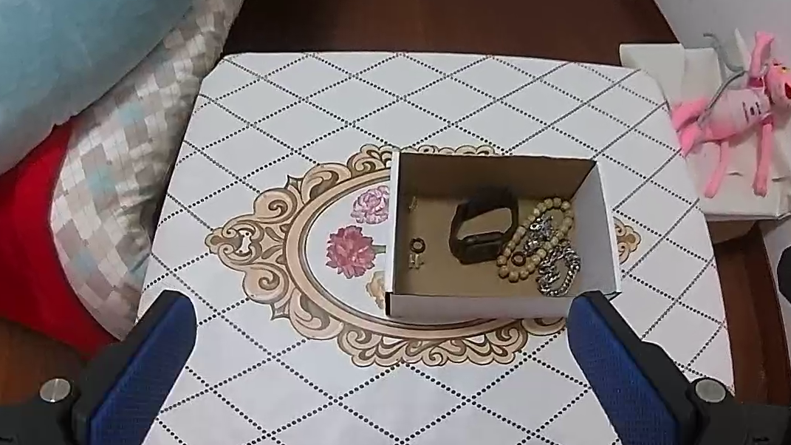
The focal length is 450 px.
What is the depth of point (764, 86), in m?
0.657
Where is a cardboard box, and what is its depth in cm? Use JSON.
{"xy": [447, 174], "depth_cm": 38.7}
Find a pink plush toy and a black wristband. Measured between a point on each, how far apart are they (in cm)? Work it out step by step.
Pink plush toy: at (754, 108), depth ≈ 67.0 cm
Black wristband: at (476, 248), depth ≈ 36.8 cm
Offset across the image ≈ 69.1 cm
Depth offset = 67.0 - 36.8 = 30.2 cm
Distance = √(offset across the image² + depth offset²) = √(69.1² + 30.2²) = 75.4 cm
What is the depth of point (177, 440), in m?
0.302
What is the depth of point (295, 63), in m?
0.521
